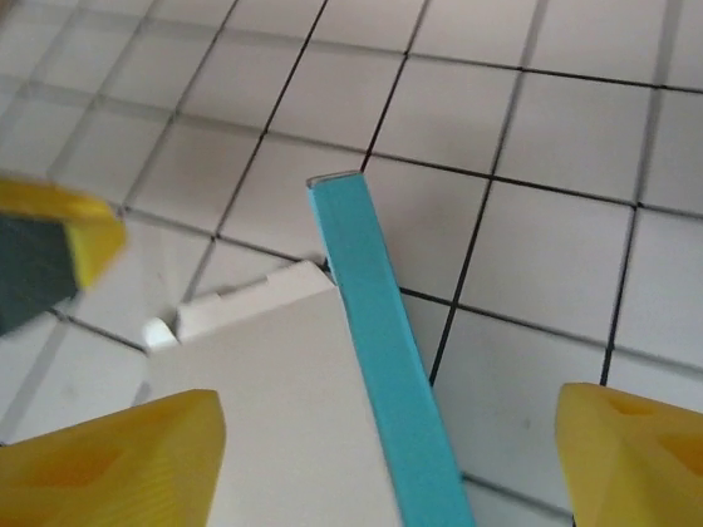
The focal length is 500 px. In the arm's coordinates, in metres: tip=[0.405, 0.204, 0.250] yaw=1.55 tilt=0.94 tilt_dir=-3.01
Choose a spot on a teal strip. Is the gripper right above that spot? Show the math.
Teal strip: at (428, 486)
Spot straight below the gripper: (445, 445)
Gap right in the image ≈ -0.007 m
Gap up in the image ≈ -0.014 m
Image right, in the arm's axes = (cos(yaw), sin(yaw)) = (cos(1.55), sin(1.55)) = (0.021, 1.000)
Image up, in the arm's axes = (-sin(yaw), cos(yaw)) = (-1.000, 0.021)
Move = gap right · image right + gap up · image up = -0.007 · (0.021, 1.000) + (-0.014) · (-1.000, 0.021) = (0.014, -0.007) m
Goal = tip + move = (0.405, 0.204) + (0.014, -0.007) = (0.419, 0.197) m
Distance to move = √(0.014² + (-0.007)²) = 0.016 m
Lined up (within 0.02 m)? 0.016 < 0.02, so yes
